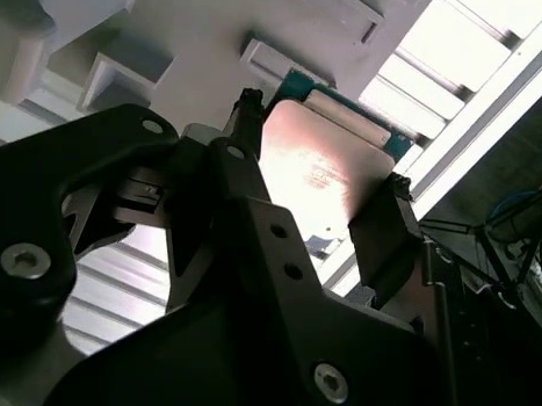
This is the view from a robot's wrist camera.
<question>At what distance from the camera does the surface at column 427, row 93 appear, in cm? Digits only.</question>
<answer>29</answer>
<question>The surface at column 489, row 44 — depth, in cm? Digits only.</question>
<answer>27</answer>
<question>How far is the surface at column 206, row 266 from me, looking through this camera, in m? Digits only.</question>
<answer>0.09</answer>
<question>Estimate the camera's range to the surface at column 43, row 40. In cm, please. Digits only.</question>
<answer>14</answer>
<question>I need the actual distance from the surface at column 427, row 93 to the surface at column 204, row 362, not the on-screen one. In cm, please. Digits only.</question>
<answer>26</answer>
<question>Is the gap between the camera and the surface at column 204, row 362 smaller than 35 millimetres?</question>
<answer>nope</answer>
